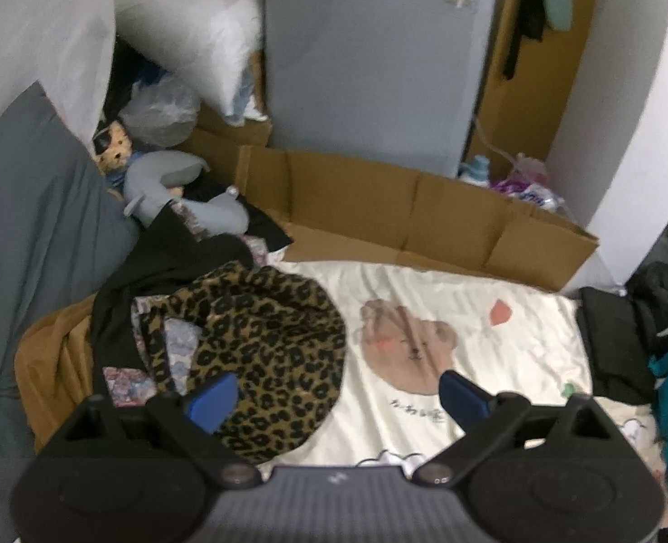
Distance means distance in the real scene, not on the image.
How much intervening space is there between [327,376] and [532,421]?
1.452 feet

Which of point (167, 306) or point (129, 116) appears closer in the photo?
point (167, 306)

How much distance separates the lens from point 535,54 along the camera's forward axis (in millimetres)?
617

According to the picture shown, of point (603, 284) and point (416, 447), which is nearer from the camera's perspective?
point (416, 447)

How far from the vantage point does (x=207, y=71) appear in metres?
0.548

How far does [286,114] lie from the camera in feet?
2.286

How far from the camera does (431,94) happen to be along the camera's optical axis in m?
0.594

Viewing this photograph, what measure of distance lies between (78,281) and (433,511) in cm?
63.1

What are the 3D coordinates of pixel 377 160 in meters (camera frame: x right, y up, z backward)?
(0.096, 0.253, -0.724)

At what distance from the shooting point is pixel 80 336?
34.0 centimetres

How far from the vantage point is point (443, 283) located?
730 mm

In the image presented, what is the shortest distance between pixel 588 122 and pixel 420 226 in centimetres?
53.6

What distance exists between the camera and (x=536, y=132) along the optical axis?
30.63 inches

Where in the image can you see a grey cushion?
(32, 230)

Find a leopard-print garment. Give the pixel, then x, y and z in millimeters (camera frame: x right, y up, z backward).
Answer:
(268,338), at (-95, -97, -468)

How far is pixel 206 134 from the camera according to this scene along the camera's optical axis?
69.5 cm

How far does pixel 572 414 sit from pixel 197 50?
0.736 m

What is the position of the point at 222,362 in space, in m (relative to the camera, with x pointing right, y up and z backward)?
(-0.153, -0.123, -0.424)
